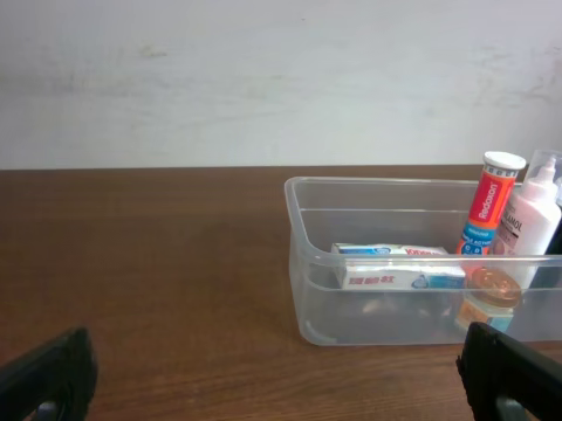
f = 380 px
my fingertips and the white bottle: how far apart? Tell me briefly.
approx 0.343 meters
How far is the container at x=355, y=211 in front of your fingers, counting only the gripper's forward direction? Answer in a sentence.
That'd be 0.275 meters.
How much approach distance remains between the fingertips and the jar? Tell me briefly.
Approx. 0.168 meters.
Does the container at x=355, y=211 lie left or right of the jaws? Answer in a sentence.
That's right.
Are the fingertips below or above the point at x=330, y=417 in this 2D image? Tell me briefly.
In the 2D image, the fingertips are above the point at x=330, y=417.
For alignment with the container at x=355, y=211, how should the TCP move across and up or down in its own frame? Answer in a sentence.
It's 0.074 meters to the right and 0.097 meters down in the gripper's frame.
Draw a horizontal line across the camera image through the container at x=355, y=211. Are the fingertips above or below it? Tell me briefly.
The fingertips appear below the container at x=355, y=211 in the camera image.
